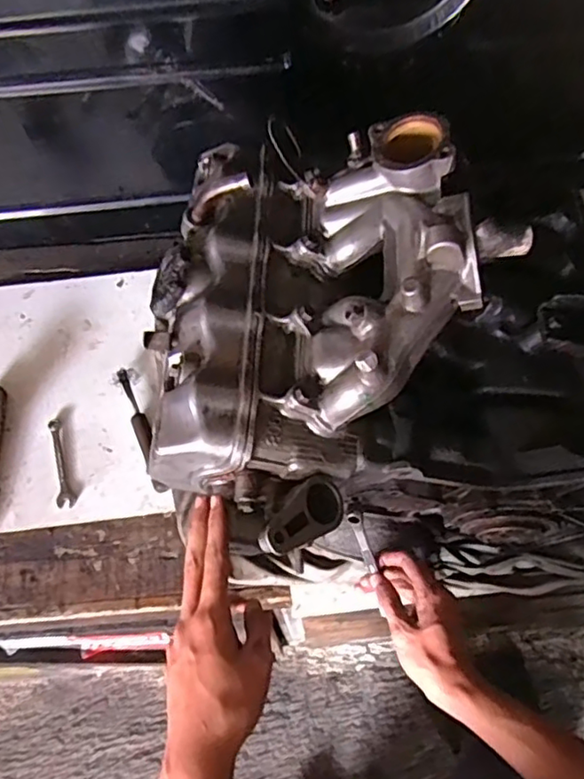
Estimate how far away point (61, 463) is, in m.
0.761
